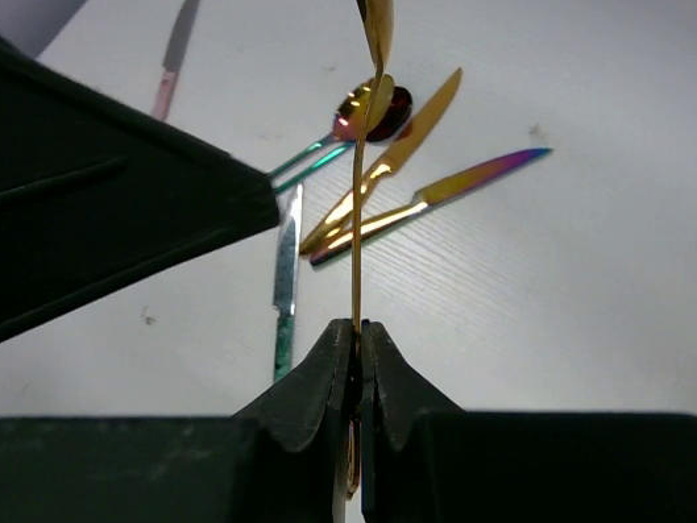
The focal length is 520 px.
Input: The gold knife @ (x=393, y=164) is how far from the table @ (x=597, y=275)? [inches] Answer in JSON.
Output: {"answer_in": 7.2}
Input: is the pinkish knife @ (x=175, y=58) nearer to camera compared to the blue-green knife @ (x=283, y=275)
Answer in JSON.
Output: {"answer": false}
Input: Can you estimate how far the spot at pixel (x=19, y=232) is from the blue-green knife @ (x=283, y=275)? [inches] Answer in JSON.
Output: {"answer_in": 12.5}
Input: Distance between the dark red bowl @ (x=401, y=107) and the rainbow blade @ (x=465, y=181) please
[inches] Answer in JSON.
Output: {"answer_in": 3.2}
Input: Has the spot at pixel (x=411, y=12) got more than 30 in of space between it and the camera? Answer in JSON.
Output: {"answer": false}
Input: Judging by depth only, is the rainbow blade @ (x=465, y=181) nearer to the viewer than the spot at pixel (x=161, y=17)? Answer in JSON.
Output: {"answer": true}
